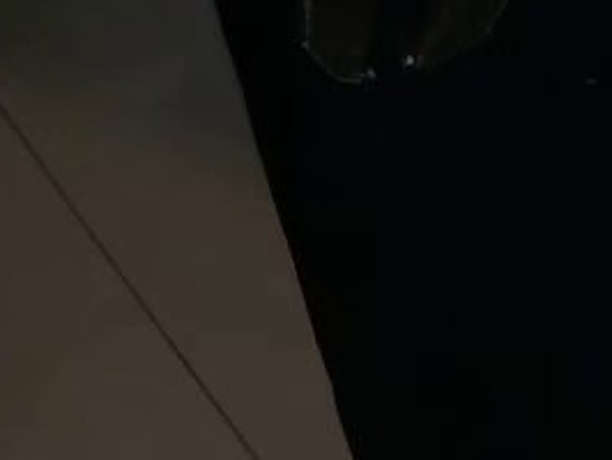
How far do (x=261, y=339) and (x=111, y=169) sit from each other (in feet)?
0.660

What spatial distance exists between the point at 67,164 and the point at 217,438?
11.12 inches

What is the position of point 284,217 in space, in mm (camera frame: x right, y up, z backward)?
(-19, 11, -769)

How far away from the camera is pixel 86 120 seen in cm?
81.3

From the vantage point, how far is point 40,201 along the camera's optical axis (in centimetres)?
84.1

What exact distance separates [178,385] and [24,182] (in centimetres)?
23.4

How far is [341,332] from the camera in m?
0.772

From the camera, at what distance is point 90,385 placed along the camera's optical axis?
0.863 meters

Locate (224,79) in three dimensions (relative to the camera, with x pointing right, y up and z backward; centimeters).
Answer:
(-6.9, 12.7, -76.3)

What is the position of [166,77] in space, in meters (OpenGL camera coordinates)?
(-0.120, 0.132, -0.780)

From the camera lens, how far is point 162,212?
0.808 m

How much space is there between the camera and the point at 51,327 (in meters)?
0.863

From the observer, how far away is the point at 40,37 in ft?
2.658

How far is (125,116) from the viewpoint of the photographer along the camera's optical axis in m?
0.800

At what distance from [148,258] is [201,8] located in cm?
22.8

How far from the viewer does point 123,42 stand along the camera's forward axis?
0.787m
